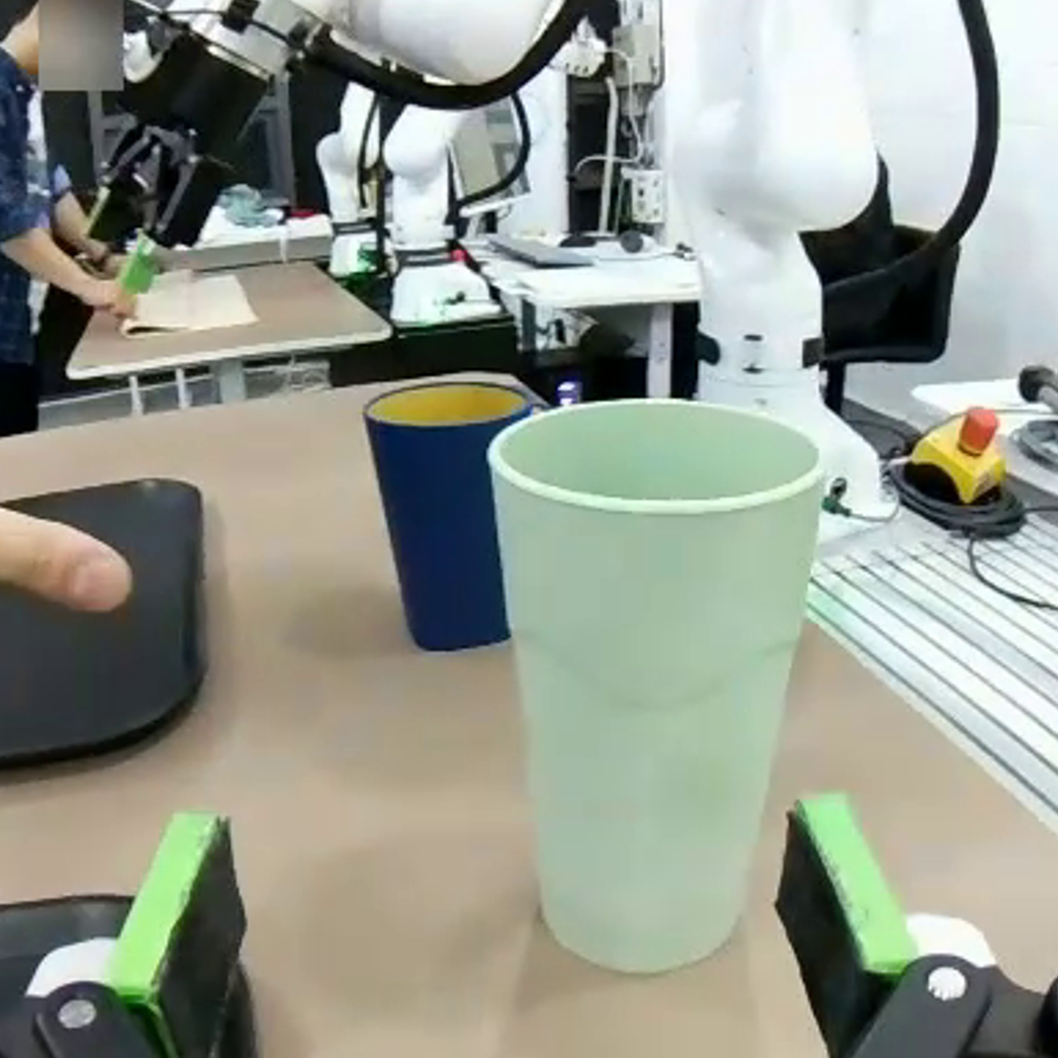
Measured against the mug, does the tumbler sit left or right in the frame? right
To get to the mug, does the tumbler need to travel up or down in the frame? up
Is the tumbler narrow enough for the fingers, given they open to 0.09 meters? yes
